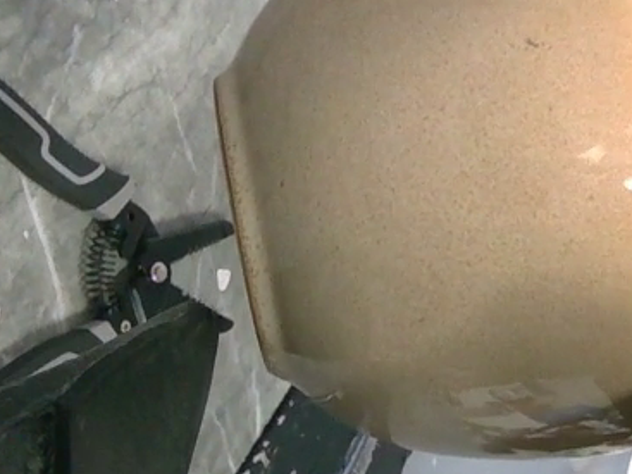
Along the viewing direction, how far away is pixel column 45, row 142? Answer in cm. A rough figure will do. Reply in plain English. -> It's about 27 centimeters away.
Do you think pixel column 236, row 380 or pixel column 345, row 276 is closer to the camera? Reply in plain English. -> Pixel column 345, row 276 is closest.
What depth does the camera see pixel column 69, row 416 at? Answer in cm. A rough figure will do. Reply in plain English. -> Pixel column 69, row 416 sits about 10 centimeters away.
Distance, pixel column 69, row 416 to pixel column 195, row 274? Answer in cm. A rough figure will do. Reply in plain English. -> Straight line: 24 centimeters.
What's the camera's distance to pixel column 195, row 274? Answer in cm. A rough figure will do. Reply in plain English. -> Around 34 centimeters.
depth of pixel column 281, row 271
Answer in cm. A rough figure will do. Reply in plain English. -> It's 11 centimeters away.
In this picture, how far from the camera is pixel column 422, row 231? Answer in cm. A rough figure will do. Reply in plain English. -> 10 centimeters or so.
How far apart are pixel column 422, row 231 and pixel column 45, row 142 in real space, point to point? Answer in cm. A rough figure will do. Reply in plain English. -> ~20 centimeters
